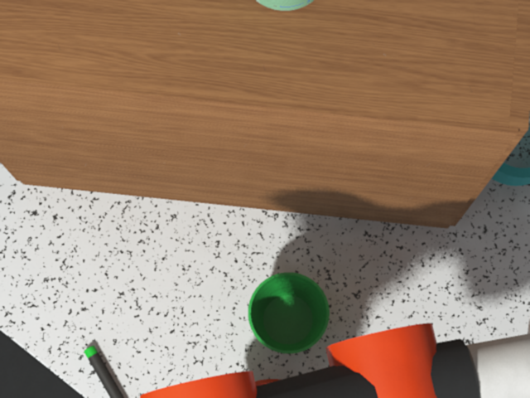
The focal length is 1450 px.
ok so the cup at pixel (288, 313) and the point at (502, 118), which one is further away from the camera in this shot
the cup at pixel (288, 313)
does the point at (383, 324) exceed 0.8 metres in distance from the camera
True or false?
true
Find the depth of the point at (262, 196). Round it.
about 1.6 metres
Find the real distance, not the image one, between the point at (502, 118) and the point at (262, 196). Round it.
about 0.4 metres
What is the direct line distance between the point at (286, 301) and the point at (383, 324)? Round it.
about 0.1 metres
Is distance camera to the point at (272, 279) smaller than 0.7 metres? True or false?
false
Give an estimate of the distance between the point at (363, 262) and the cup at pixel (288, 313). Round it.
about 0.1 metres
